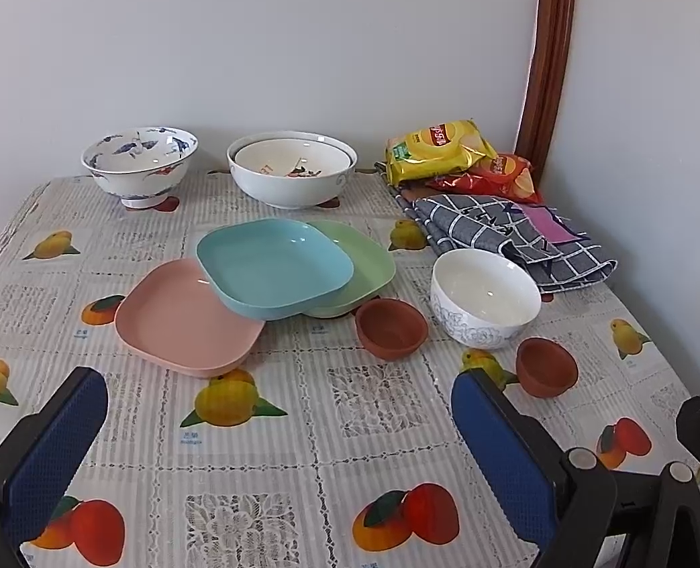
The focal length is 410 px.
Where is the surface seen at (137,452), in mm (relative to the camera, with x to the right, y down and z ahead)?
(-161, 137, 274)

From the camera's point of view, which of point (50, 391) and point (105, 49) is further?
point (105, 49)

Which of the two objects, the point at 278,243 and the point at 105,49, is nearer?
the point at 278,243

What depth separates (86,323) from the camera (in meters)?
0.364

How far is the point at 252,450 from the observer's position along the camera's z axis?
299mm

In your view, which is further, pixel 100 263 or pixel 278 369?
pixel 100 263

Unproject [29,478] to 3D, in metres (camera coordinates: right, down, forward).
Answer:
(-0.061, 0.041, 0.057)

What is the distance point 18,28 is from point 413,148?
2.353ft

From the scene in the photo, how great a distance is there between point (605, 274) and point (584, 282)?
0.132 ft

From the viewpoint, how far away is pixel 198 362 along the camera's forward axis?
0.354 m

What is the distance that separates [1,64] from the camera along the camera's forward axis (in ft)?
1.441

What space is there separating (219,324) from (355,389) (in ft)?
0.478

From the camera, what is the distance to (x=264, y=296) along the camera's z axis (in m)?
0.393

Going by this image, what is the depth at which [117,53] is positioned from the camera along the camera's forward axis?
516 millimetres

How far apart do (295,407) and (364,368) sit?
0.079m

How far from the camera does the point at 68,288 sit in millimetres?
395

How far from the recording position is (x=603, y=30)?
1.828 feet

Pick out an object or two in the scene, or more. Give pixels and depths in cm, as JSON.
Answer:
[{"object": "blue plate", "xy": [274, 267], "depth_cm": 42.9}]
